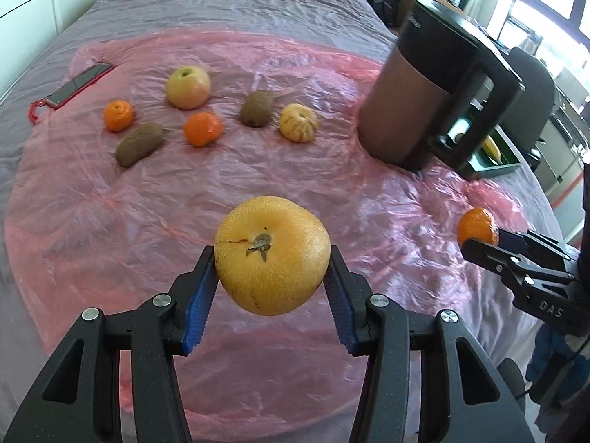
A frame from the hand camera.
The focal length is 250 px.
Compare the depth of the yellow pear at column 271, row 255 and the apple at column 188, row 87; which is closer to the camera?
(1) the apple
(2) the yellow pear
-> 2
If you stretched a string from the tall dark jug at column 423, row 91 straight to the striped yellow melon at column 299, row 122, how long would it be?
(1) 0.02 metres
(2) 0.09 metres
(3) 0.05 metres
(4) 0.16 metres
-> 4
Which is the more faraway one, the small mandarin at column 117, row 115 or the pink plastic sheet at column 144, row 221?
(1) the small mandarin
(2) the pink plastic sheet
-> 1
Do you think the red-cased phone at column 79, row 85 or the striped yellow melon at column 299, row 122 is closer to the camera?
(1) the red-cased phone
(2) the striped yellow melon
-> 2
